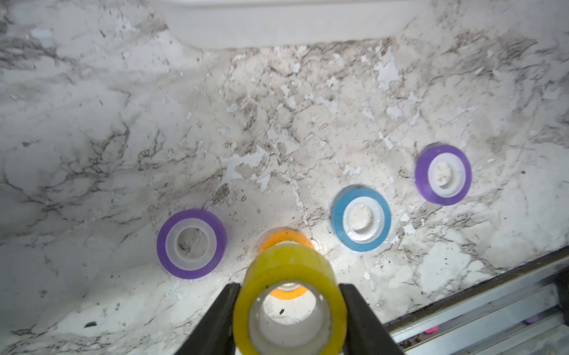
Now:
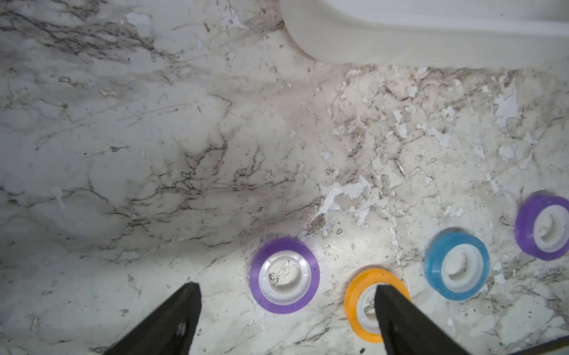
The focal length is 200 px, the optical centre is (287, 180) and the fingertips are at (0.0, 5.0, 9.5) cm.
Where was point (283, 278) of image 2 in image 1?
[194, 247]
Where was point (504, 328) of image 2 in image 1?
[422, 277]
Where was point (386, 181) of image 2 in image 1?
[283, 148]
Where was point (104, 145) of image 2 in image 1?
[16, 141]
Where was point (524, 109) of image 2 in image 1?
[404, 73]
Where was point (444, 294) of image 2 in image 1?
[353, 248]
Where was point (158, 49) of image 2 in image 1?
[60, 55]
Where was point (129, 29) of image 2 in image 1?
[34, 42]
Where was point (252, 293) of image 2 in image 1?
[161, 262]
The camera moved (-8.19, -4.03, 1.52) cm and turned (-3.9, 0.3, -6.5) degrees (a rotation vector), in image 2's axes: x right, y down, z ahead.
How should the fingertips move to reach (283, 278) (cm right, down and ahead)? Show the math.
Match in image 1: (194, 247)
Lens distortion: small
Corrected for the turn = (194, 247) rotated by (3.9, -0.3, 6.5) degrees = (188, 222)
Shift in x = 188 − 283 = -95 px
Pixels from centre = 188 − 287 = -99 px
Depth = (focal length × move right − pixels from centre × move ahead) ÷ shift = (200 × (-8.19) − (-99) × 1.52) ÷ (-95) = (-1638 − (-150.48)) ÷ (-95) = -1487.52 ÷ (-95) = 15.7 cm
Right of the camera ≈ -0.3 cm
Down from the camera ≈ 7.2 cm
Offset = (right, down, depth) − fingertips = (-0.3, 7.2, 15.7) − (0.0, 5.0, 9.5) = (-0.3, 2.2, 6.2) cm
Between the fingers? no
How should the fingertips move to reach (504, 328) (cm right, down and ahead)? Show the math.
Match in image 1: (422, 277)
Lens distortion: small
Corrected for the turn = (422, 277) rotated by (3.9, -0.3, 6.5) degrees = (406, 274)
Shift in x = 406 − 504 = -98 px
Pixels from centre = 406 − 287 = 119 px
Depth = (focal length × move right − pixels from centre × move ahead) ÷ shift = (200 × (-8.19) − 119 × 1.52) ÷ (-98) = (-1638 − 180.88) ÷ (-98) = -1818.88 ÷ (-98) = 18.6 cm
Right of the camera ≈ 20.4 cm
Down from the camera ≈ 13.0 cm
Offset = (right, down, depth) − fingertips = (20.4, 13.0, 18.6) − (0.0, 5.0, 9.5) = (20.4, 8.0, 9.1) cm
Between the fingers? no
